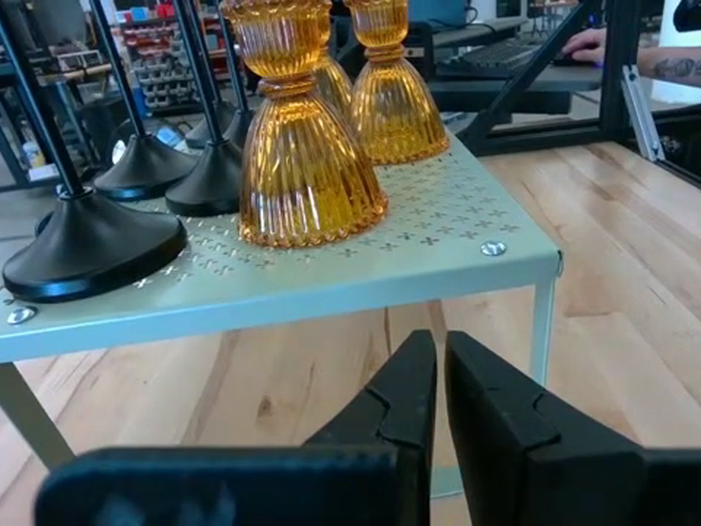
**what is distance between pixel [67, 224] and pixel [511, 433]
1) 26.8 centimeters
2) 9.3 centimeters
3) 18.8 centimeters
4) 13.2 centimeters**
3

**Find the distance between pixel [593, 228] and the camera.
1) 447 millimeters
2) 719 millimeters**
1

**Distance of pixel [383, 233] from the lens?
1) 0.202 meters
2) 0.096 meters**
1

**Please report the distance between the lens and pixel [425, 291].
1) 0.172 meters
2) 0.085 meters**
1

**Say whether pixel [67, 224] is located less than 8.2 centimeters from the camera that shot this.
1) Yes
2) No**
2

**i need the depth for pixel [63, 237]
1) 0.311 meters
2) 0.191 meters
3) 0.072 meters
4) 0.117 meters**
2

